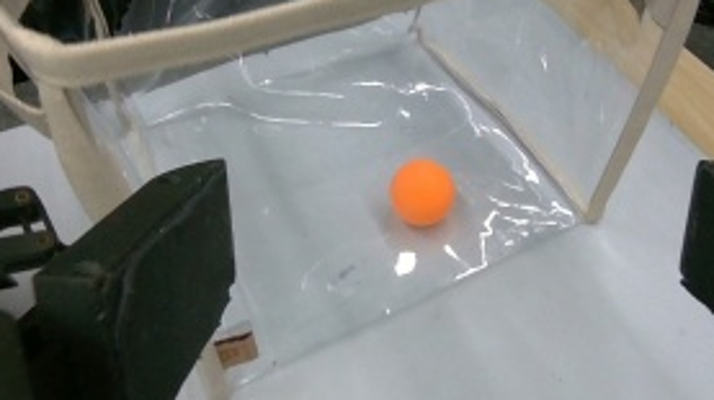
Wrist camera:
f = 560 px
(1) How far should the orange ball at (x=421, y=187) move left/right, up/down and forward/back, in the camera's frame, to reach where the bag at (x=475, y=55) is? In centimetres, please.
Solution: Right: 4.3 centimetres, then up: 9.5 centimetres, then forward: 9.9 centimetres
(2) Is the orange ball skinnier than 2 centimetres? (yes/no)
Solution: No
